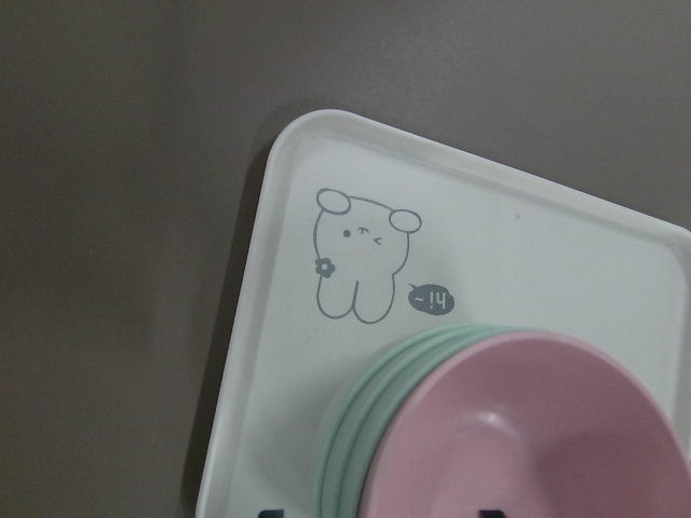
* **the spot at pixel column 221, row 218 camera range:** 23cm
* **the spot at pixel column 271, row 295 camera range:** 24cm
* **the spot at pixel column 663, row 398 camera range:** 33cm
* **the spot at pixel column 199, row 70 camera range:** 23cm
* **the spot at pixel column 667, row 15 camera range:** 35cm
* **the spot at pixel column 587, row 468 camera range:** 25cm
